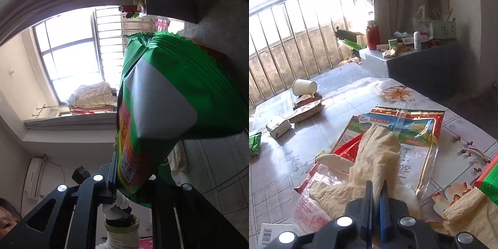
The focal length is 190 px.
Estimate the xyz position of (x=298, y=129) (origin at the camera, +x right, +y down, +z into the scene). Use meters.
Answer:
(-0.193, 0.009, 0.447)

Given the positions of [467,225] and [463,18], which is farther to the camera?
[463,18]

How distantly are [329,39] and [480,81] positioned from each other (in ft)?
5.487

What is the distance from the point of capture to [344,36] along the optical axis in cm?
147.1

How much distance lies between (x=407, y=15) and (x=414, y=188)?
3.952 feet

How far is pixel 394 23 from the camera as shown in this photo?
1.114 meters

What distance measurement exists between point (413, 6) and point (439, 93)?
0.633 m

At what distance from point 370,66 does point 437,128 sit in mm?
869

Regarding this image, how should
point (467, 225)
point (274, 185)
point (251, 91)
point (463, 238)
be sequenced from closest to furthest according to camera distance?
1. point (463, 238)
2. point (467, 225)
3. point (274, 185)
4. point (251, 91)

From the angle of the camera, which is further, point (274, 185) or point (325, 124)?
point (325, 124)

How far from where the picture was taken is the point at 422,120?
342 millimetres

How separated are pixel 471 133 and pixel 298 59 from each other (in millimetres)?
2105

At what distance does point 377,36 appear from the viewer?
107.3 cm

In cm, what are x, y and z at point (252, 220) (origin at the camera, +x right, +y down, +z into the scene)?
(-22.2, 16.7, 24.9)

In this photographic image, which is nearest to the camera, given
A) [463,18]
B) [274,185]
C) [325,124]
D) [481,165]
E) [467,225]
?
[467,225]

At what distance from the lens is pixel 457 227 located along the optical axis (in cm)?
19.0

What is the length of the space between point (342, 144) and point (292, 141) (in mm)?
157

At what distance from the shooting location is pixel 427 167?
28.2 centimetres

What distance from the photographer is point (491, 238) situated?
162 mm

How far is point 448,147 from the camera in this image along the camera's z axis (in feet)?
0.991

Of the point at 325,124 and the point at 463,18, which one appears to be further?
the point at 463,18

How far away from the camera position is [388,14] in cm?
107.2

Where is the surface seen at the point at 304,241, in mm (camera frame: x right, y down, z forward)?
(-31, 51, 66)
